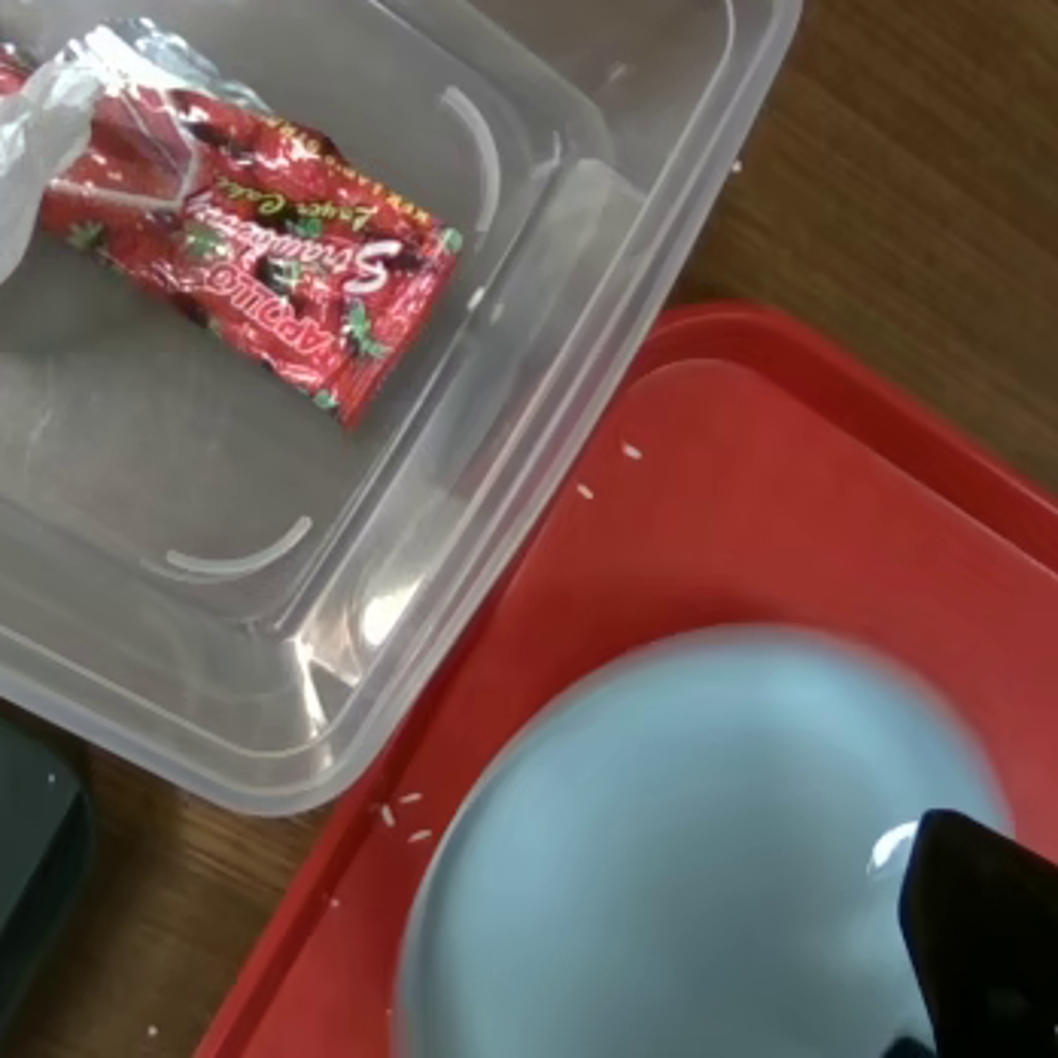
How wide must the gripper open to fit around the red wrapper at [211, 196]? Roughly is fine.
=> Roughly 5cm
